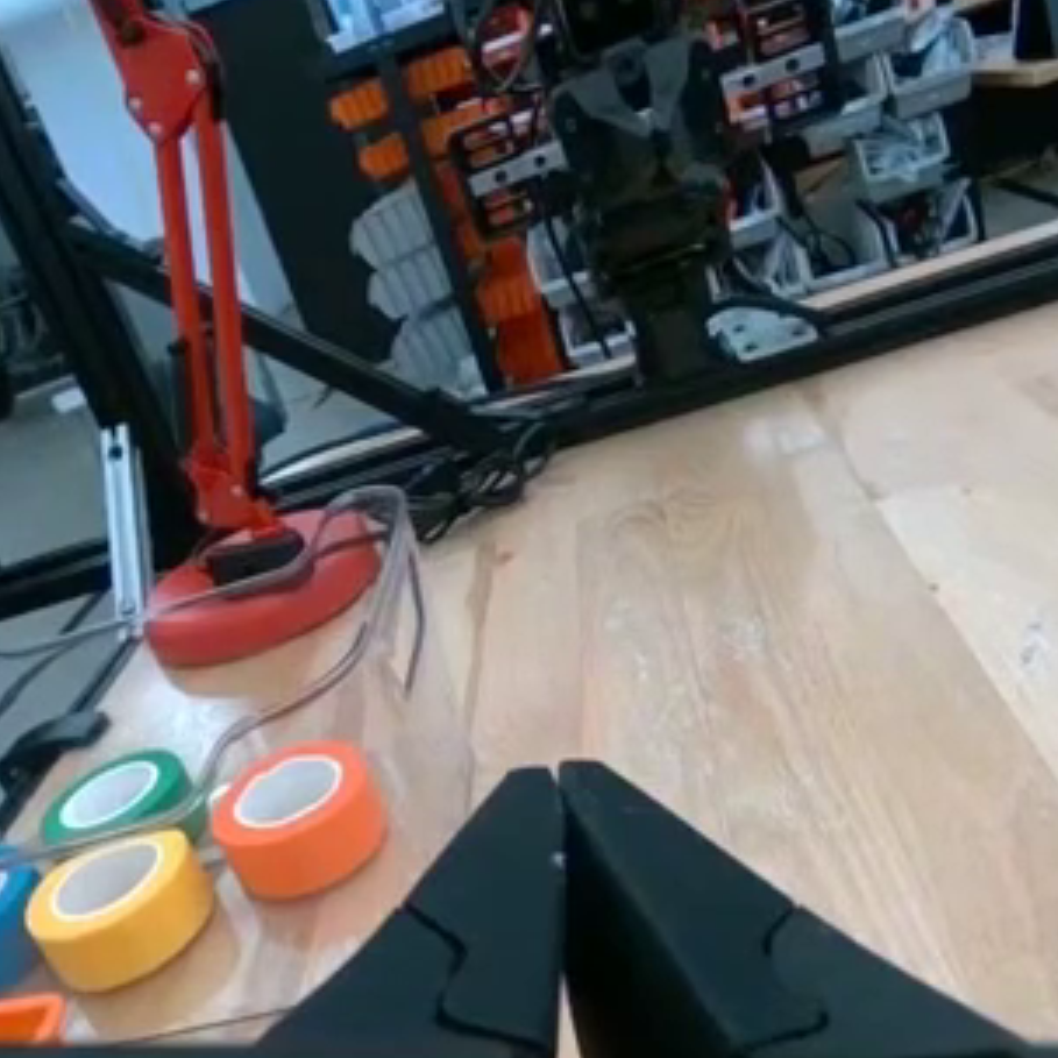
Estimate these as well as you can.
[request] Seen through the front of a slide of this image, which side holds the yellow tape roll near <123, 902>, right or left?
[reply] Left
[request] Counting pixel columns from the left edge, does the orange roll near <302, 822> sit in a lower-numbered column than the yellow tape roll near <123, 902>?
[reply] No
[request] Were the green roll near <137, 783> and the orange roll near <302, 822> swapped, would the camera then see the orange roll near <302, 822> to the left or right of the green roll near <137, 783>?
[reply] Left
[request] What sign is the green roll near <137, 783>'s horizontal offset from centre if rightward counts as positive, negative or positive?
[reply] Negative
